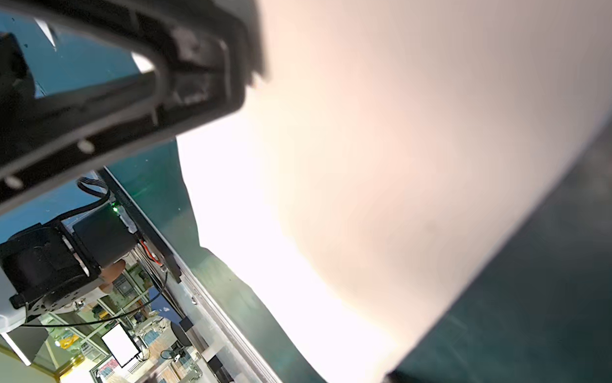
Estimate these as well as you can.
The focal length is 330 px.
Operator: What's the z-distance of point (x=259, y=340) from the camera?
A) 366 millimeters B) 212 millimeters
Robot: B
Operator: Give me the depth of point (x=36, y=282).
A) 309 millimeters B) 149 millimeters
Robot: A
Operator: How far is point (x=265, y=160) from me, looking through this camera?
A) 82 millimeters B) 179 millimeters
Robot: A
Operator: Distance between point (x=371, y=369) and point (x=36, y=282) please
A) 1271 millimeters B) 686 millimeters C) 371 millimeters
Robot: C
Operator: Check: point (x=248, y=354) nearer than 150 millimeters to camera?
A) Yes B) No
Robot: B
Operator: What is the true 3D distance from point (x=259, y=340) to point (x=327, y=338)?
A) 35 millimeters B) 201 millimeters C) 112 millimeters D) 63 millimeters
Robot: C
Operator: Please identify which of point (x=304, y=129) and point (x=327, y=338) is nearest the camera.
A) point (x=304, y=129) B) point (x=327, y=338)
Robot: A
